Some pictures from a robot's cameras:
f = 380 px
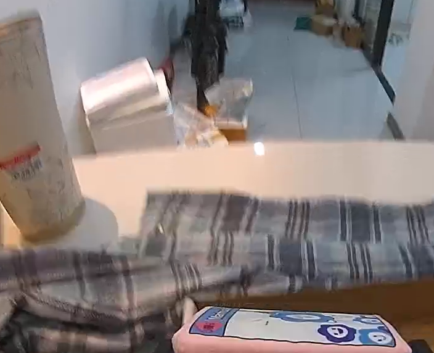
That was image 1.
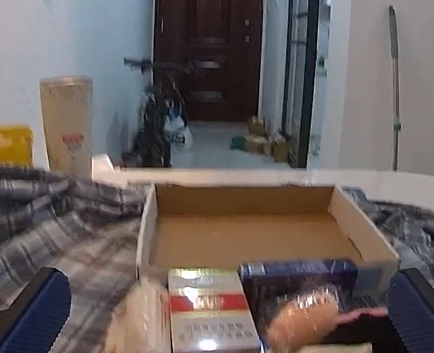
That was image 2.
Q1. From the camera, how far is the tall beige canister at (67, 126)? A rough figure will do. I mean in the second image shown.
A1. Roughly 52 centimeters from the viewpoint.

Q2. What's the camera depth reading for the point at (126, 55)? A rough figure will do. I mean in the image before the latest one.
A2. Maybe 170 centimeters.

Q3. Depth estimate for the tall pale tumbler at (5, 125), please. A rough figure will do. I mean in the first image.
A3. That's 23 centimeters.

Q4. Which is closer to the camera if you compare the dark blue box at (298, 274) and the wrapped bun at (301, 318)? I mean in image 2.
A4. It's the wrapped bun.

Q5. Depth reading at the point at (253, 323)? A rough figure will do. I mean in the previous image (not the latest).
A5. The camera is 11 centimeters from the point at (253, 323).

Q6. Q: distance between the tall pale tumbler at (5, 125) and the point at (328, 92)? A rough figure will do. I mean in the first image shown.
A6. Estimated: 202 centimeters.

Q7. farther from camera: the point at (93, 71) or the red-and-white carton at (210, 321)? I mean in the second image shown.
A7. I think the point at (93, 71).

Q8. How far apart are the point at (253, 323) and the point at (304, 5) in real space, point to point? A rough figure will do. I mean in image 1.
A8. Roughly 398 centimeters.

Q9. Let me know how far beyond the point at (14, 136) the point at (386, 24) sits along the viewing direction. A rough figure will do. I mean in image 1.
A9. The gap is 190 centimeters.

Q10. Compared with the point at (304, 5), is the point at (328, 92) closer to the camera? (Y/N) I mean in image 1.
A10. Y

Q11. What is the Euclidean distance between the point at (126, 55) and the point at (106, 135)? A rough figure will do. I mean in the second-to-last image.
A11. Best guess: 63 centimeters.

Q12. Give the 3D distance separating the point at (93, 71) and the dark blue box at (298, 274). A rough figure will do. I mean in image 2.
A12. ~202 centimeters

